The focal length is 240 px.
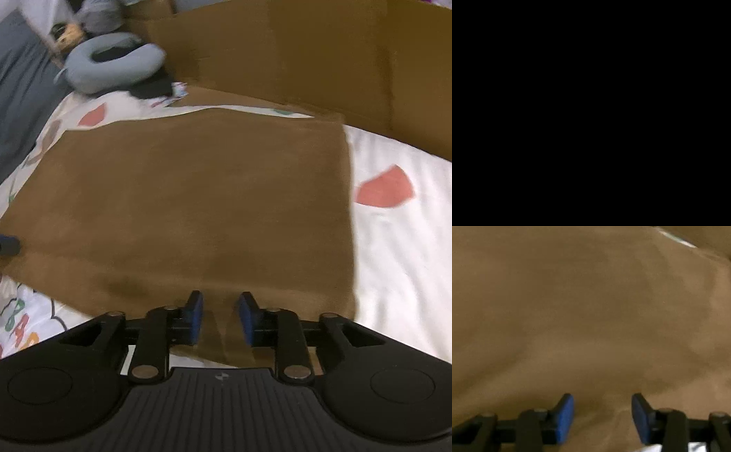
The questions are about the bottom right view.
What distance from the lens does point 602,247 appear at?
12.36 inches

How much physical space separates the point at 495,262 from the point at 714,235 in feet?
1.62

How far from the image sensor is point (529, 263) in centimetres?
25.8

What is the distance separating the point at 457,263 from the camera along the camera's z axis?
0.22 metres

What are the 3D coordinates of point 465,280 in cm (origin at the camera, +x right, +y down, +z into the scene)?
(-13.0, -6.0, 21.4)

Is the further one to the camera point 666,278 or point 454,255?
point 666,278

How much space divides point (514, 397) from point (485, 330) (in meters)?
0.07

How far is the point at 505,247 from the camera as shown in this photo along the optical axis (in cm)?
25.9

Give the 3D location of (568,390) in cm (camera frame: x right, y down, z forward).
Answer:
(-1.9, 4.2, 19.0)

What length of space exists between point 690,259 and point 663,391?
0.901 ft

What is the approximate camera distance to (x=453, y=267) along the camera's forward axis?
21.5 cm

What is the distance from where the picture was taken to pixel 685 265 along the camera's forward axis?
14.15 inches

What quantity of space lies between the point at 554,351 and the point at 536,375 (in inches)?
1.12

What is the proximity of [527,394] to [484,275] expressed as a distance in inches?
5.33

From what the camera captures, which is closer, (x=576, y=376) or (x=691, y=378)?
(x=576, y=376)

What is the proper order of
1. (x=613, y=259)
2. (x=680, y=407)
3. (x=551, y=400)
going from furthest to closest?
(x=613, y=259), (x=680, y=407), (x=551, y=400)

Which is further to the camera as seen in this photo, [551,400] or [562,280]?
[562,280]

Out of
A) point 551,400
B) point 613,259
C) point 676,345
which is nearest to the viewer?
point 551,400

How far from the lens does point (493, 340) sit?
0.19 m

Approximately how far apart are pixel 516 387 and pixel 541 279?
0.13m

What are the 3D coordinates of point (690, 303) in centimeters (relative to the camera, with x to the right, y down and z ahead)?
(13.4, -4.9, 30.1)

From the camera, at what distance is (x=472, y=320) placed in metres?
0.20

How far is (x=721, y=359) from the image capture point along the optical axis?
10.23 inches
